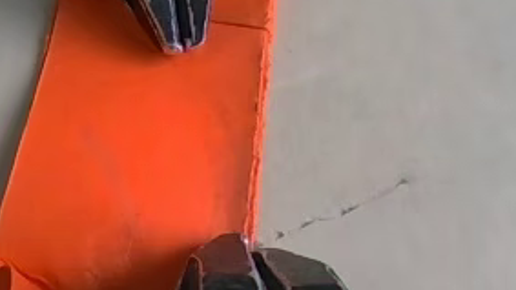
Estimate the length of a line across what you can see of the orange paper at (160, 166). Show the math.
True size: about 3.9 cm
Edge pixels: (23, 131), (258, 192)
Apparent size = sqrt((258 - 23)^2 + (192 - 131)^2) = 243 px
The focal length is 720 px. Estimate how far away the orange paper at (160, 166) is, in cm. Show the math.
Distance from the camera = focal length * true size / apparent size = 720 * 3.9 / 243 = 11.6 cm
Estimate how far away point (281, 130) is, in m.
0.120
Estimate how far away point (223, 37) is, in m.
0.124
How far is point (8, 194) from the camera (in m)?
0.109
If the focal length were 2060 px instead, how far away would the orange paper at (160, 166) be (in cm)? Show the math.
Distance from the camera = focal length * true size / apparent size = 2060 * 3.9 / 243 = 33.1 cm
